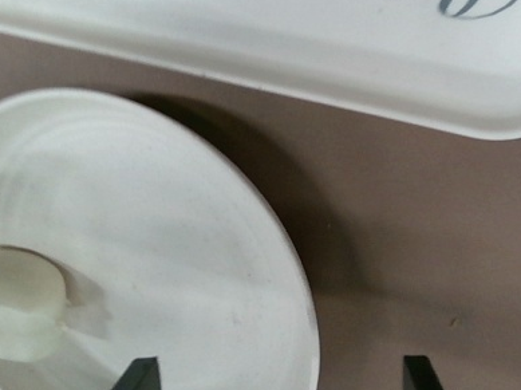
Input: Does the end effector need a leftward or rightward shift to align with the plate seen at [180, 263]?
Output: Left.
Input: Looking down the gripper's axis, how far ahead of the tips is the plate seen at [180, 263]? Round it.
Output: Estimated 8 cm.
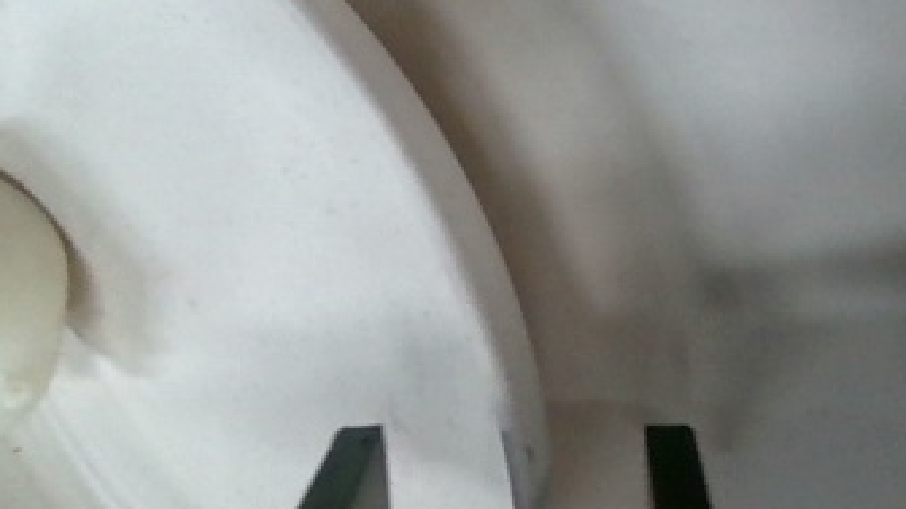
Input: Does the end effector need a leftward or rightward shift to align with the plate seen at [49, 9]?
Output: Left.
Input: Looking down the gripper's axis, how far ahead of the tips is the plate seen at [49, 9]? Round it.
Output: Estimated 4 cm.
